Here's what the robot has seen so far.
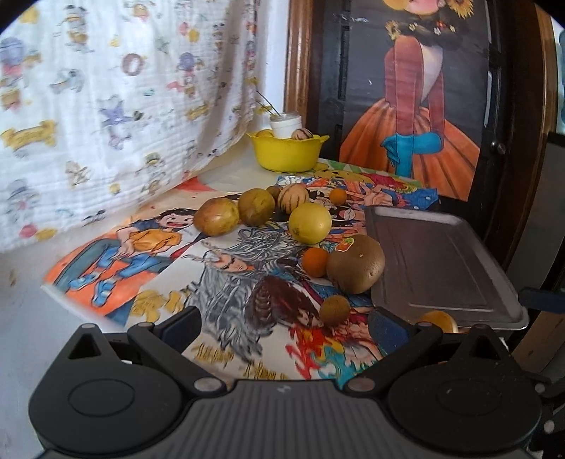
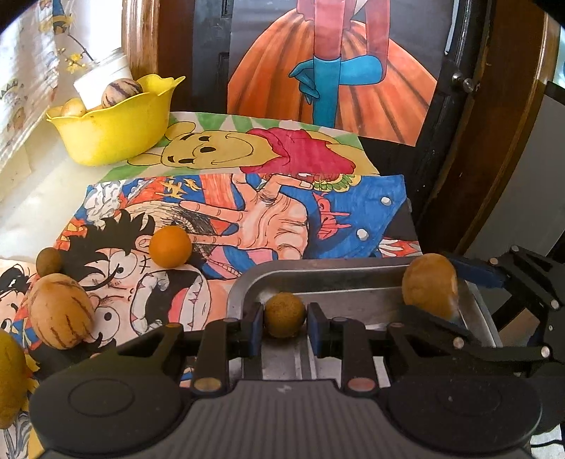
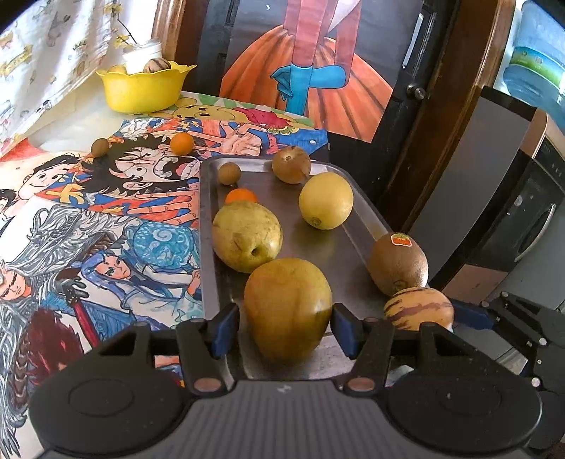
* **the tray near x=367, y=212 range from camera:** 305mm
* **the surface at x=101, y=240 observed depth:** 185mm
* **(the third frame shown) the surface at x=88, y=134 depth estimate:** 333mm
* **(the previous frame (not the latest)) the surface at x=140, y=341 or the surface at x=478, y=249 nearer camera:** The surface at x=140, y=341
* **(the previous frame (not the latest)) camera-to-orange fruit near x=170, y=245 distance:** 184mm
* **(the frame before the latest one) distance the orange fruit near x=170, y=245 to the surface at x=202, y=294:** 44mm
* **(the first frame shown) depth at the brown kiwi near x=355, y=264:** 243mm
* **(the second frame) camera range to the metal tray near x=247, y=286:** 177mm
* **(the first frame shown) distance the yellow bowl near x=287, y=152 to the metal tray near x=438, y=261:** 436mm
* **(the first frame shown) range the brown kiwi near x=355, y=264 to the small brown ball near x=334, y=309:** 50mm
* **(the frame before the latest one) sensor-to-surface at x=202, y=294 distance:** 184mm
